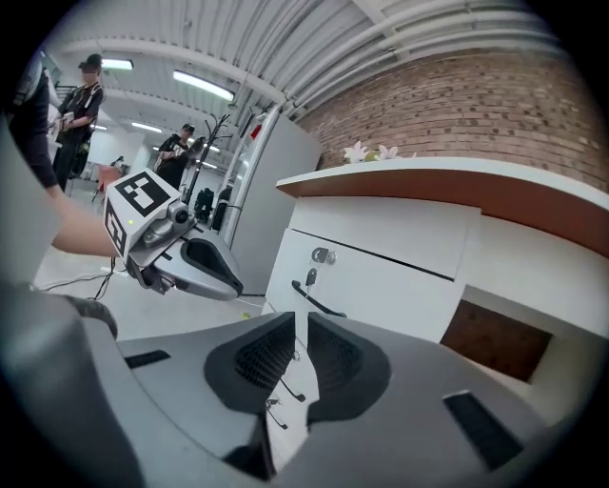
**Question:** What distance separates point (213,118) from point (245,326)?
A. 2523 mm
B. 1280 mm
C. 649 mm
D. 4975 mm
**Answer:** D

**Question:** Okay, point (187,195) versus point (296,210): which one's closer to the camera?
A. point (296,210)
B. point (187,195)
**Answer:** A

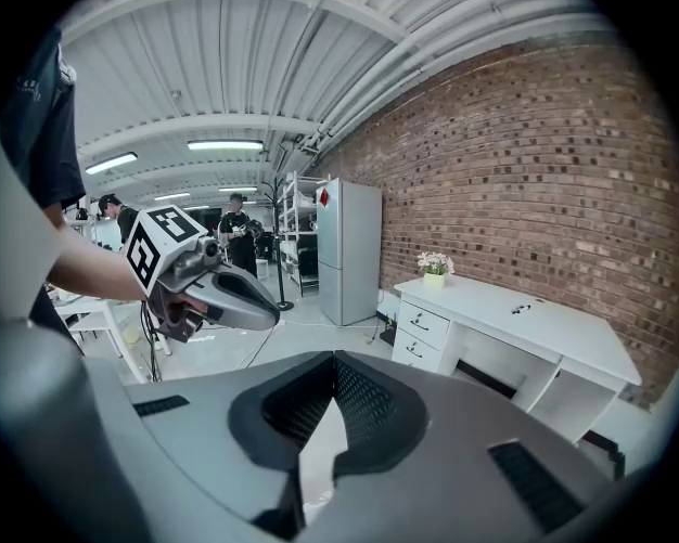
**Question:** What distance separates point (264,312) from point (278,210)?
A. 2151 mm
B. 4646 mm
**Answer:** A

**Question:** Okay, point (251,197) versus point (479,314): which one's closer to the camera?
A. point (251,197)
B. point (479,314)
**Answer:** B

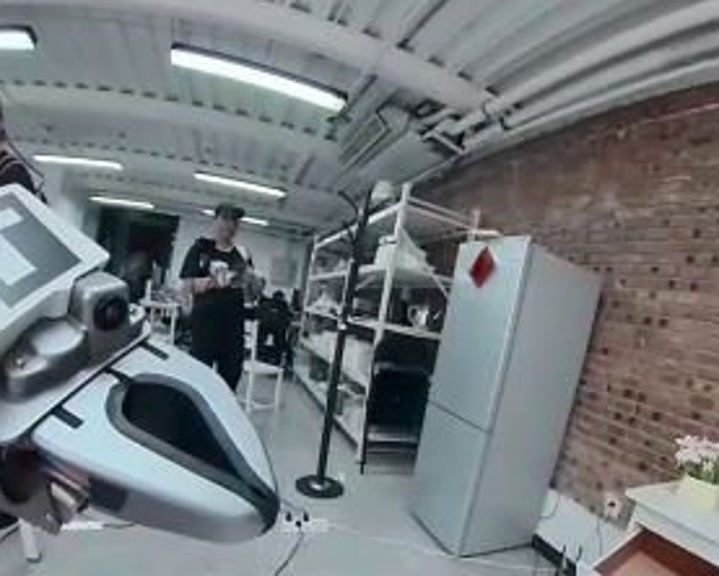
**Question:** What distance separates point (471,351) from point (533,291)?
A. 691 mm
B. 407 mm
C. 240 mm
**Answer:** B

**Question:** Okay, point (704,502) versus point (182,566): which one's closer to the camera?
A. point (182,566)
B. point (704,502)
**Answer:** B

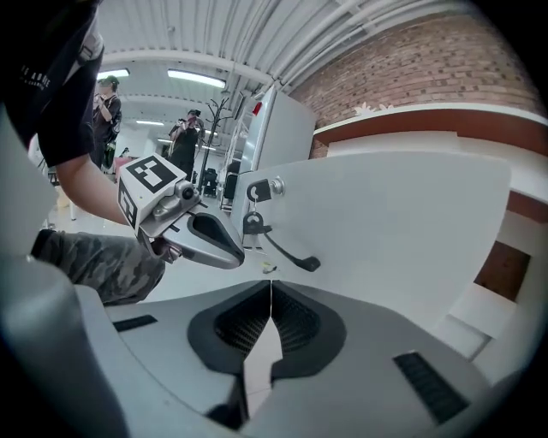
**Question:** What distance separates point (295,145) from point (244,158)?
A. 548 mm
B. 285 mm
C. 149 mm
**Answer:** A

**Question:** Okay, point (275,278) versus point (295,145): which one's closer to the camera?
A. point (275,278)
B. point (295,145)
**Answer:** A

